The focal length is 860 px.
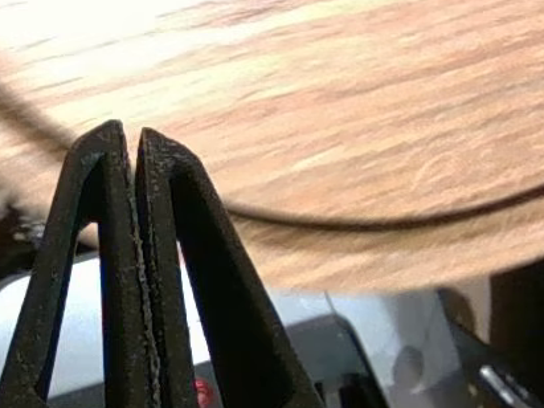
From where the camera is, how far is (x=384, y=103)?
27.5cm

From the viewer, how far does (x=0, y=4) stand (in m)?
0.215

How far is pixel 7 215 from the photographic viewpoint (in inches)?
32.76

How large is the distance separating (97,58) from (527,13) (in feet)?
0.449

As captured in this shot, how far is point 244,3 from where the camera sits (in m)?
0.251

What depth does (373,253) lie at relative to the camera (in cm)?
26.8

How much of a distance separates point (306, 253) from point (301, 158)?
2.8 cm

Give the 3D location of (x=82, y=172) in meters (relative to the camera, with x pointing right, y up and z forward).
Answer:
(-0.029, 0.005, 0.129)

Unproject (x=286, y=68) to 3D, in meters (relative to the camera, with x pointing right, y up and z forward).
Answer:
(0.003, 0.040, 0.260)

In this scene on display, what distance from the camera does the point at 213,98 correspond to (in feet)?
0.819

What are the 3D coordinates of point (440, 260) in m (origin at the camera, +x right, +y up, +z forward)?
(0.048, -0.017, 0.279)

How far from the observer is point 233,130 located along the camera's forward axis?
25.3 cm

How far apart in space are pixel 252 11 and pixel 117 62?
0.044 metres

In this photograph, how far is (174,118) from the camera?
244 millimetres

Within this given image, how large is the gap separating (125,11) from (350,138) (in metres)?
0.079

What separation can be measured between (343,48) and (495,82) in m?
0.052

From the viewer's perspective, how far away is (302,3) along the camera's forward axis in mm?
260
